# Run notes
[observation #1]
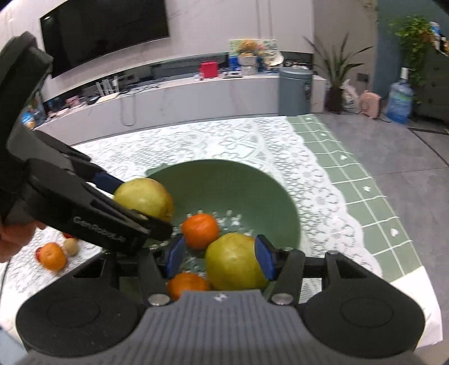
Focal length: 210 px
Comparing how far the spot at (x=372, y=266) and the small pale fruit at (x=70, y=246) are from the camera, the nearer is the spot at (x=372, y=266).
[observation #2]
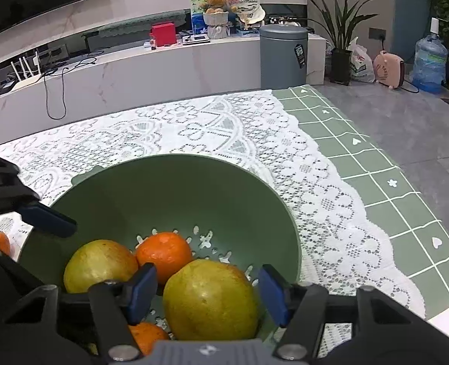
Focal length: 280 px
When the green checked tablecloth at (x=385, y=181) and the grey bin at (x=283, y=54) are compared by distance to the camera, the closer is the green checked tablecloth.
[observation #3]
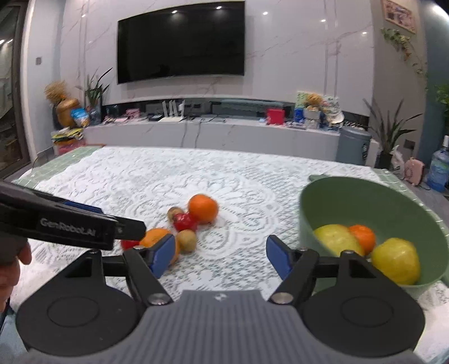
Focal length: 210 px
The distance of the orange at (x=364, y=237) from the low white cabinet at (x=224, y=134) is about 150.3cm.
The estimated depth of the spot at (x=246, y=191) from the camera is 39.7cm.
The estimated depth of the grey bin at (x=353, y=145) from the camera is 124.6cm.
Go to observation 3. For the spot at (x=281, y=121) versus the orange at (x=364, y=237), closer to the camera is the orange at (x=364, y=237).
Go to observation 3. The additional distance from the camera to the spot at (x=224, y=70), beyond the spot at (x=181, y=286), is 134.1cm.
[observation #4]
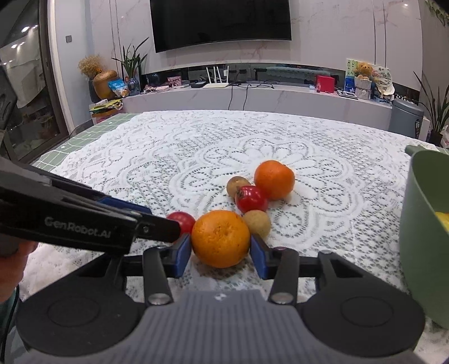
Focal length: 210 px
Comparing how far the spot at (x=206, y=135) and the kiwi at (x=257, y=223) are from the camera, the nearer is the kiwi at (x=257, y=223).
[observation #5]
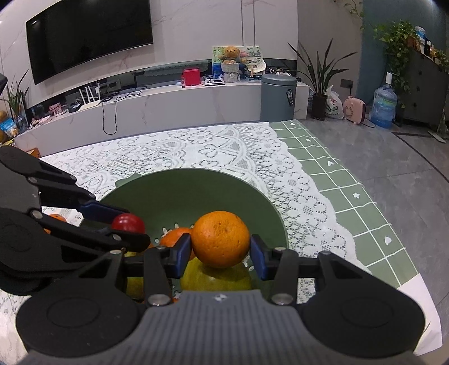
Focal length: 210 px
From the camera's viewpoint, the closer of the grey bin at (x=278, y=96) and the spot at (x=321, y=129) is the grey bin at (x=278, y=96).
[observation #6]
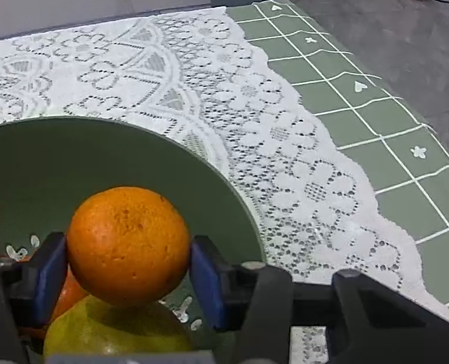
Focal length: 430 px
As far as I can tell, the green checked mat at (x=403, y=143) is 34.9cm from the camera.
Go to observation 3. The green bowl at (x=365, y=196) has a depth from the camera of 25.4cm.
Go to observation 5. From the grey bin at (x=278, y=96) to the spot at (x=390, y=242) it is 126.9cm.
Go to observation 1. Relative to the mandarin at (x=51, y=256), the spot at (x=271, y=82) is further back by 118.5cm.
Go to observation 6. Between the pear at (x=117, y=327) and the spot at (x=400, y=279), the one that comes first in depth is the pear at (x=117, y=327).
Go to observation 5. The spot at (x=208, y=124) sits 159.0cm from the camera.
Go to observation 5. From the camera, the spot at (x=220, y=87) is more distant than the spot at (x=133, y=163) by 99.4cm.
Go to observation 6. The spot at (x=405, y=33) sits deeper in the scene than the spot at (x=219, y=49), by 104.2cm.
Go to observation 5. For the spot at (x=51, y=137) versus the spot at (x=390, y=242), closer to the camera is the spot at (x=390, y=242).
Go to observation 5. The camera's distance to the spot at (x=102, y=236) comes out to 12.2cm.
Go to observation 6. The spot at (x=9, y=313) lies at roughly 7.3cm from the camera.
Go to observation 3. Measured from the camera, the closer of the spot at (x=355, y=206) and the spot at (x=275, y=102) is the spot at (x=355, y=206).
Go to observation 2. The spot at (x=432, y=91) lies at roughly 168.4cm from the camera.
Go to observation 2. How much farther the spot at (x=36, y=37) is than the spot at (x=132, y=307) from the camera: 127.1cm.
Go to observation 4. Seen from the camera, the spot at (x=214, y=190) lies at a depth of 25.4cm.
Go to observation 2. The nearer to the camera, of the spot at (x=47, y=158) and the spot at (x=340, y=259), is the spot at (x=340, y=259).
